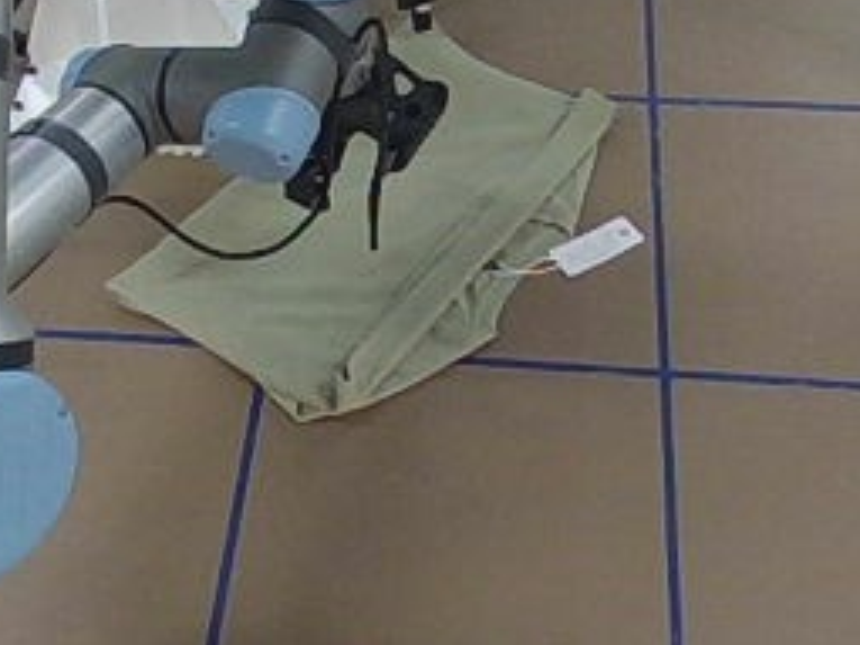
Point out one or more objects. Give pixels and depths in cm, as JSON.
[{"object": "white paper hang tag", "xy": [598, 244], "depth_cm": 132.8}]
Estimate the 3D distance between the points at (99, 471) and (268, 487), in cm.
16.0
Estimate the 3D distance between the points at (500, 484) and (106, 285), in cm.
46.4
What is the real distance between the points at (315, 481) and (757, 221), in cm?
56.6
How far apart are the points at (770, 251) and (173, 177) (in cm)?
65.8
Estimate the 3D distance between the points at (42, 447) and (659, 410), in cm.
69.5
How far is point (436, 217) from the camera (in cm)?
134.2
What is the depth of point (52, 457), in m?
0.671
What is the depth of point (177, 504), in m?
1.150
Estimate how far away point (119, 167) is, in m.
0.919
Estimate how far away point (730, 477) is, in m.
1.164
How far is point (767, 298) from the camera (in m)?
1.291
